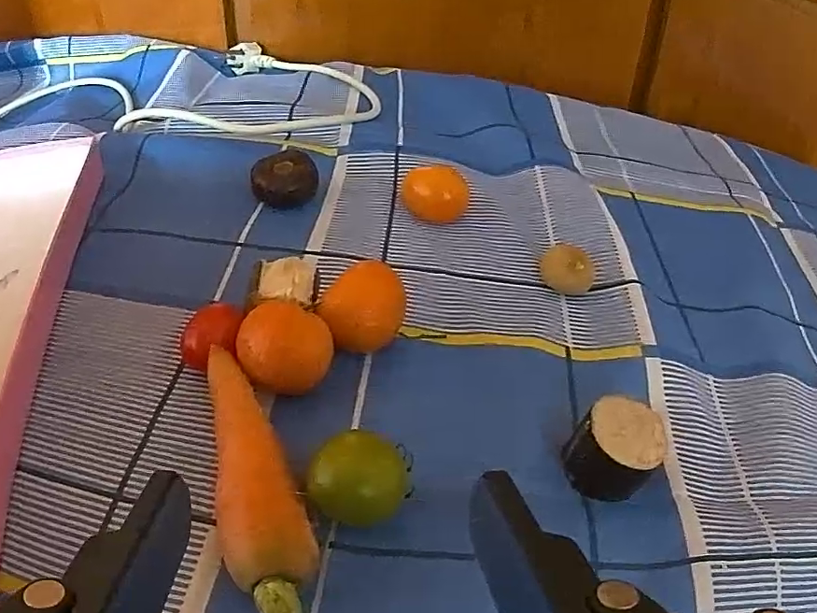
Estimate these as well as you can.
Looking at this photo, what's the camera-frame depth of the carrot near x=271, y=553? 15.8 cm.
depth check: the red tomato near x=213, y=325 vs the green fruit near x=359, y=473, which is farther The red tomato.
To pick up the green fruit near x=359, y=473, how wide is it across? 3.2 cm.
